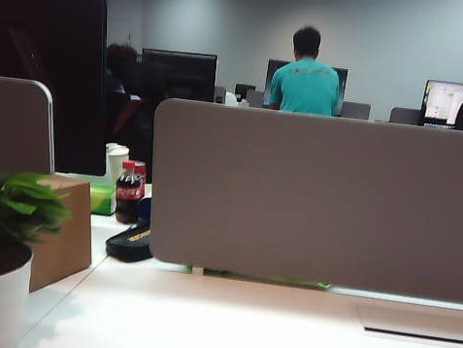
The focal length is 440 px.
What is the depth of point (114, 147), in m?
1.27
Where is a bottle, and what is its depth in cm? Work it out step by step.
Location: (129, 193)
Opposite edges: (115, 192), (141, 192)
Span in the image = 141 - 115 = 26 px
True span ≈ 6.5 cm
Distance from the camera = focal length · true span / span in the image = 440 · 6.5 / 26 = 110.0 cm
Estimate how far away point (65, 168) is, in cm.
107.3
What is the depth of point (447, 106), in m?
4.19
